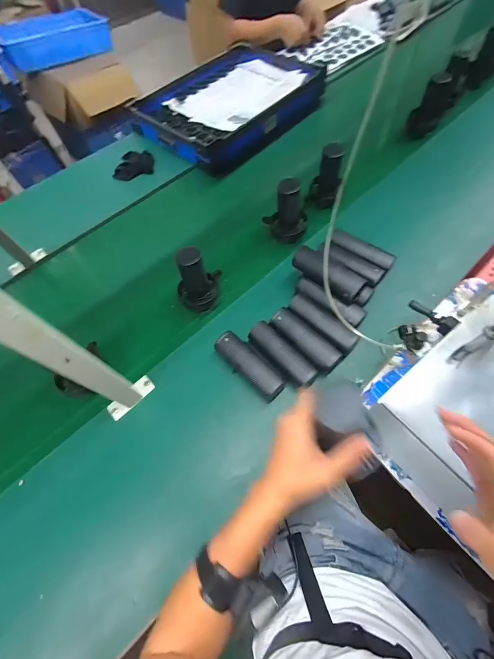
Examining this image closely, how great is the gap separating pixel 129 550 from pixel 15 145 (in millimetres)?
2217

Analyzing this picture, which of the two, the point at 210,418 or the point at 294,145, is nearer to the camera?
the point at 210,418

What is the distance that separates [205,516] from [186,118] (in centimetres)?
129.6

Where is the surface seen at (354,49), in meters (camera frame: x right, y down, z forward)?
(0.469, -1.216, 1.289)

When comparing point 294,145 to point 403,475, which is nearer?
point 403,475

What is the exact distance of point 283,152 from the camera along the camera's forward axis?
4.100ft

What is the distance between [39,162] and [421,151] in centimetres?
213.5

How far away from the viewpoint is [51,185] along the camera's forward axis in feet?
3.048

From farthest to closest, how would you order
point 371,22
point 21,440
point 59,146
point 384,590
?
1. point 59,146
2. point 371,22
3. point 21,440
4. point 384,590

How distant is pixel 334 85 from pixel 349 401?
4.087 ft

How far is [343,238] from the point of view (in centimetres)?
74.1

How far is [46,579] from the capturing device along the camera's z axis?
0.497m

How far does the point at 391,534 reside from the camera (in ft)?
2.860

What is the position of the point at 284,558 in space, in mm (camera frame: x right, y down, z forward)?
(62, 376, 487)

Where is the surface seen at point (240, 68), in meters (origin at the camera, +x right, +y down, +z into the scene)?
(-0.028, -1.094, 1.243)

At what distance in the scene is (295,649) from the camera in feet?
1.103

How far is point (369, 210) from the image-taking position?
1.071m

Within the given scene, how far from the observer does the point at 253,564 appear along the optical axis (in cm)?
31.8

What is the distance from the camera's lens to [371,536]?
0.516 m

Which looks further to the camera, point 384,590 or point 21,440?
point 21,440

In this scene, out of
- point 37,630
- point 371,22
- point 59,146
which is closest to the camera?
point 37,630

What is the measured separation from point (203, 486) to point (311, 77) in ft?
4.678

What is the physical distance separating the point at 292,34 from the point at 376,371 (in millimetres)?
1467
